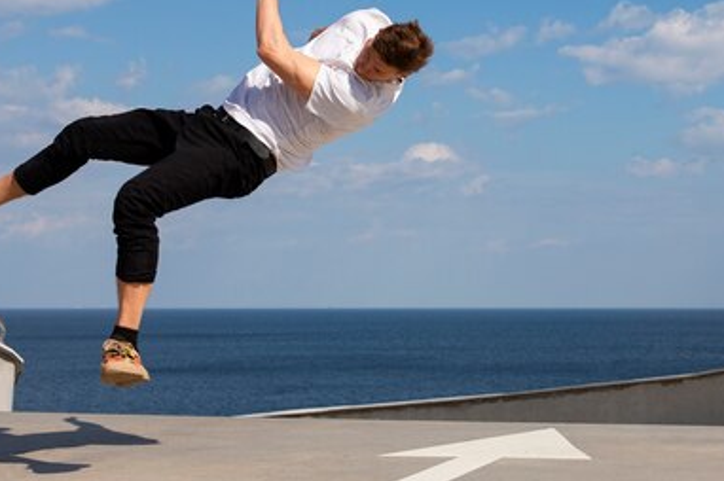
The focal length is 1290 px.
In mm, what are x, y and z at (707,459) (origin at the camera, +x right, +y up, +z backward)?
(1917, -1212, -7240)

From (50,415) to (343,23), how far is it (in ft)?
16.6

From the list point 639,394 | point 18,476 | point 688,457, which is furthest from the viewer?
point 639,394

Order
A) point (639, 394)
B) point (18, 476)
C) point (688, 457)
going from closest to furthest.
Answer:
point (18, 476), point (688, 457), point (639, 394)

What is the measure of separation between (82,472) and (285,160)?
188 cm

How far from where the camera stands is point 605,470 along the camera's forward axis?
6567 mm

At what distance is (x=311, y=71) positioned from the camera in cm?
630

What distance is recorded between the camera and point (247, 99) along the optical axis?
262 inches

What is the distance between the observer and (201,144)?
21.4 feet

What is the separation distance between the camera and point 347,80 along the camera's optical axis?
6.43 meters

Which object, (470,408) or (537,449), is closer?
(537,449)

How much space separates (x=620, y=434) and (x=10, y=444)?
13.1ft

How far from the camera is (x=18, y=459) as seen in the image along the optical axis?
6.93 m

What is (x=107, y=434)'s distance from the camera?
8536 millimetres

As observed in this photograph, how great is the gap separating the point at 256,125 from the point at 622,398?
31.7 ft

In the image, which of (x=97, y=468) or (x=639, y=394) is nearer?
(x=97, y=468)

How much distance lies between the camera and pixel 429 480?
612cm

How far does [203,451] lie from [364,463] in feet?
3.58

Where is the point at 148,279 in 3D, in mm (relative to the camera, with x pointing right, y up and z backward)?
(-1057, -192, -6369)

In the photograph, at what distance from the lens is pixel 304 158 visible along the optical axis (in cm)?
679

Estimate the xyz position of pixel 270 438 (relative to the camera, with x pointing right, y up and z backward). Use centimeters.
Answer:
(-59, -126, -825)

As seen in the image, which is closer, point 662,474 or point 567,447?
point 662,474

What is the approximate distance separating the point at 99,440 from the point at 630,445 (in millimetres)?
3288
